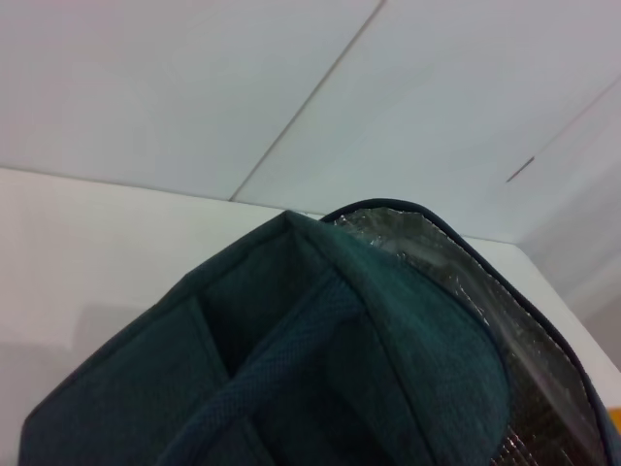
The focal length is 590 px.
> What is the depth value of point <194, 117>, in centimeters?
43.3 centimeters
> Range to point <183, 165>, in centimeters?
47.0 centimeters
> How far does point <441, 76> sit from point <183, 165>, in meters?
0.240 meters
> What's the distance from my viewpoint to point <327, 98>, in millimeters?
481 millimeters
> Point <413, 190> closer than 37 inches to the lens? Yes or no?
yes
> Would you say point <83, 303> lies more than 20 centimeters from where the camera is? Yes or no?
yes
